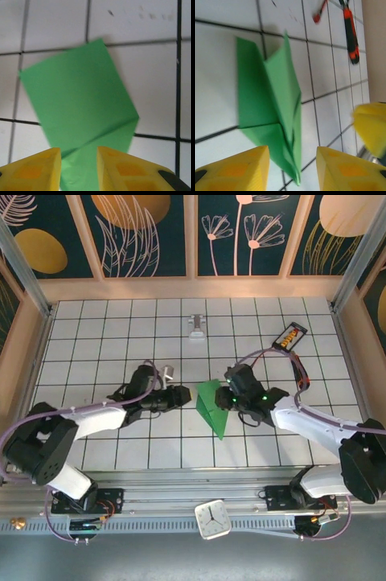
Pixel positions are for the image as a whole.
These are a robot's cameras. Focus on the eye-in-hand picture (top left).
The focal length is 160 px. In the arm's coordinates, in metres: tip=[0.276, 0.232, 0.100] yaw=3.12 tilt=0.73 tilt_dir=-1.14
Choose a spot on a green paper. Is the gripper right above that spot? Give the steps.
Green paper: at (79, 99)
Spot straight below the gripper: (105, 141)
Offset right in the picture ≈ -0.025 m
Offset up in the picture ≈ 0.045 m
Picture right, in the arm's axes = (cos(yaw), sin(yaw)) = (cos(3.12), sin(3.12)) = (-1.000, 0.022)
Picture up, in the arm's axes = (-sin(yaw), cos(yaw)) = (-0.022, -1.000)
Move = offset right * picture right + offset up * picture up = -0.025 * (-1.000, 0.022) + 0.045 * (-0.022, -1.000) = (0.024, -0.046) m
Goal = tip + move = (0.276, 0.232) + (0.024, -0.046) = (0.300, 0.186) m
Distance to move = sqrt(0.024^2 + (-0.046)^2) = 0.052 m
Lined up (within 0.02 m)? 0.052 >= 0.02, so no
